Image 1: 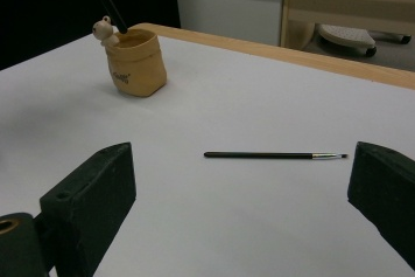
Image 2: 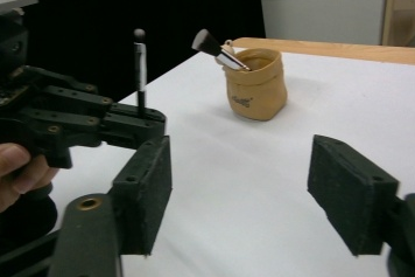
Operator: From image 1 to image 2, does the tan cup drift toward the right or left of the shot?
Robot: right
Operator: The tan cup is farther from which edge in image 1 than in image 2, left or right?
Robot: right
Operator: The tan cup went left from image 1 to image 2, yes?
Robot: no
